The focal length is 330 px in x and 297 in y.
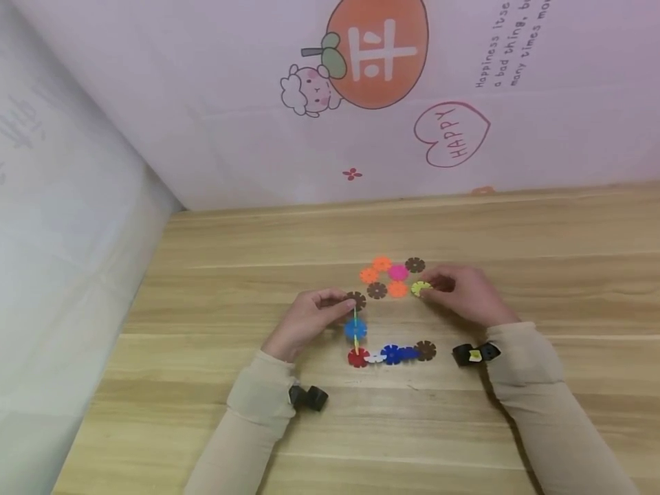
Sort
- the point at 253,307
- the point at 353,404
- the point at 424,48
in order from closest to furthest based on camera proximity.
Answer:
the point at 424,48 < the point at 353,404 < the point at 253,307

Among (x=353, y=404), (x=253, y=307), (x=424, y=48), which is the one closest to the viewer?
(x=424, y=48)

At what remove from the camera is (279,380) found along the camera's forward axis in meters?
0.390

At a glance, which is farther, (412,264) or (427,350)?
(412,264)

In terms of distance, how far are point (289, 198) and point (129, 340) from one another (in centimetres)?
39.9

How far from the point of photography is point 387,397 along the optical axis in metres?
0.445

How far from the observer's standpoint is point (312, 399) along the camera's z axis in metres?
0.416

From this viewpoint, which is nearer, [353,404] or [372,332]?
[353,404]

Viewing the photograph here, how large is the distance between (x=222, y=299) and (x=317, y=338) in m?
0.188

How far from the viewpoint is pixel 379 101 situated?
0.466 meters

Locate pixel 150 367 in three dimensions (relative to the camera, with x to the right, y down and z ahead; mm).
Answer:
(-282, 208, 503)

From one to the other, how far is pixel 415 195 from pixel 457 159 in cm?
12.0

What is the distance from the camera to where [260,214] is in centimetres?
67.4

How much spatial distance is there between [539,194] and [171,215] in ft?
2.451

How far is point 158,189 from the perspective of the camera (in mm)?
669

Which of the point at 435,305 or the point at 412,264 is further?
the point at 412,264

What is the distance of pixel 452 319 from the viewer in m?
0.496

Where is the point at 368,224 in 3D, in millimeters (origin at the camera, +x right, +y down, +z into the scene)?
(72, -48, 619)

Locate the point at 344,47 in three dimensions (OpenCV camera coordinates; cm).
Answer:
(1.8, -27.4, 40.3)

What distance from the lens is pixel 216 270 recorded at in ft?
1.981

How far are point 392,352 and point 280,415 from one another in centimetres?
17.6

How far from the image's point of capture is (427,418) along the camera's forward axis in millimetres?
427

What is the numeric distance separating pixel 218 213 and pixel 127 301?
258 millimetres
